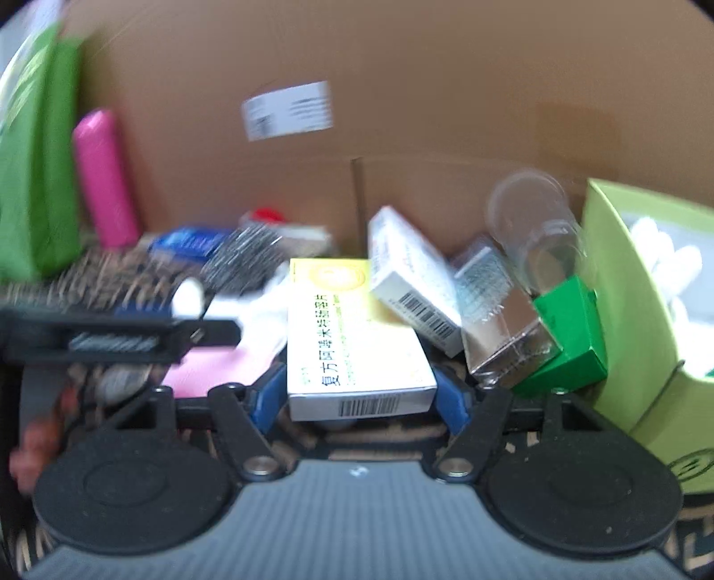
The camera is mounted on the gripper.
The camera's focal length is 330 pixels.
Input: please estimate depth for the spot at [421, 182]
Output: 28.0 cm.
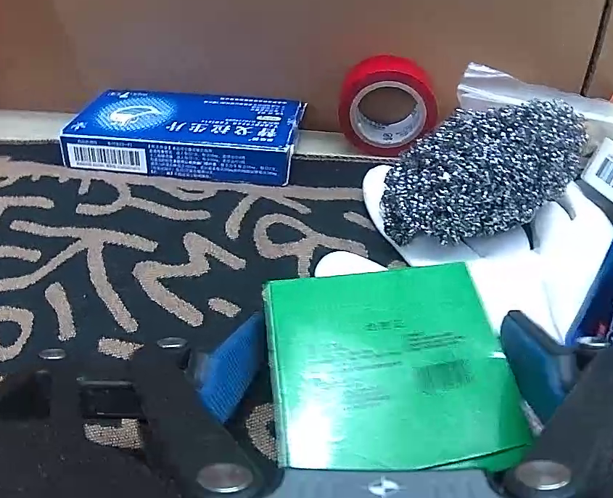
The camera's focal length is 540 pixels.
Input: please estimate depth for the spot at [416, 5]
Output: 22.7 cm.
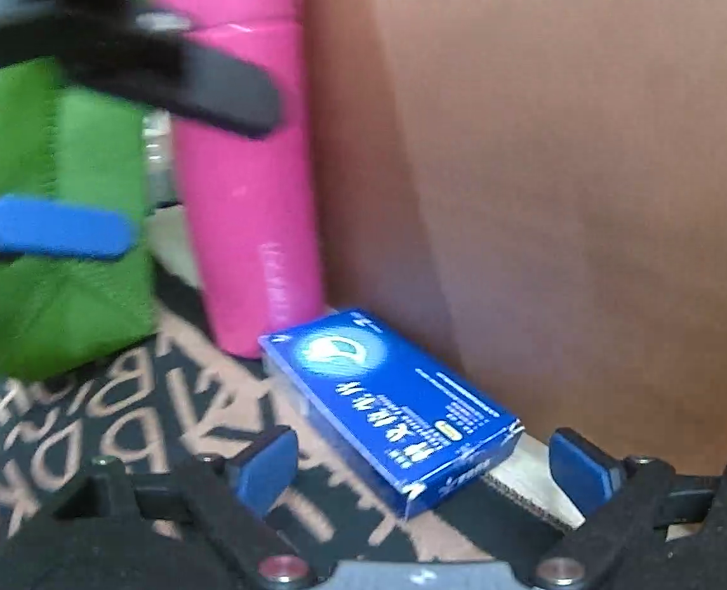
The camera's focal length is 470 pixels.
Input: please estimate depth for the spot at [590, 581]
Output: 5.2 cm.
